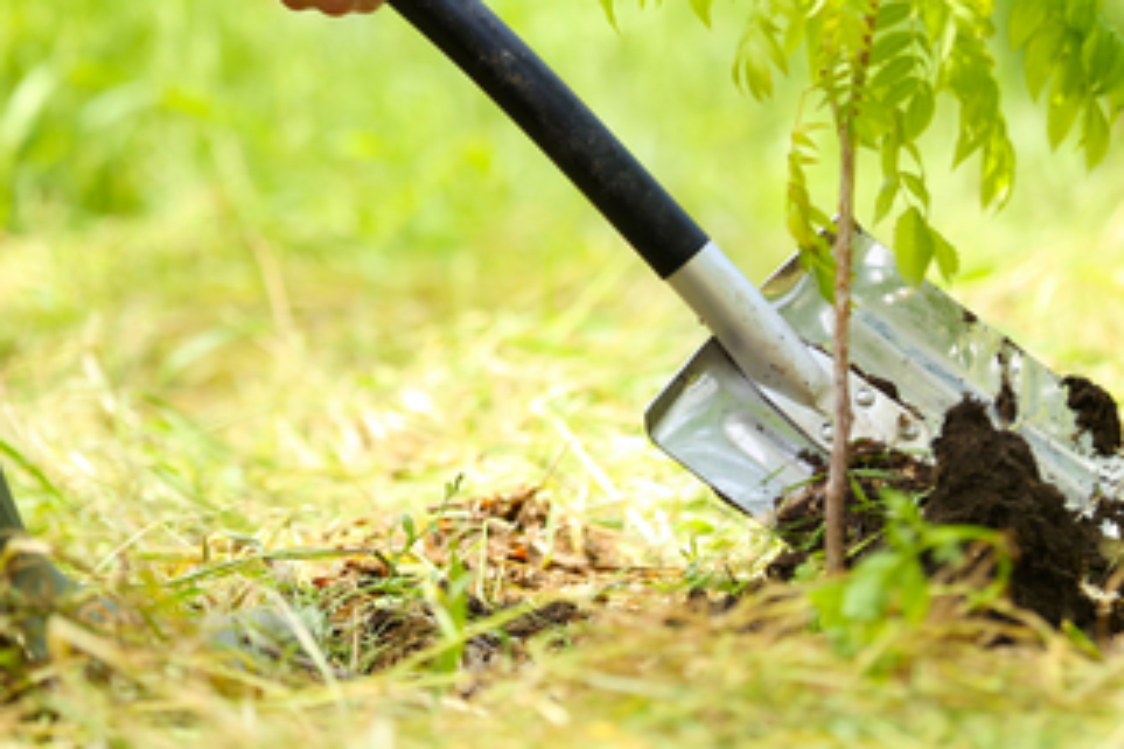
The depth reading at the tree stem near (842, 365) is 1.04m.
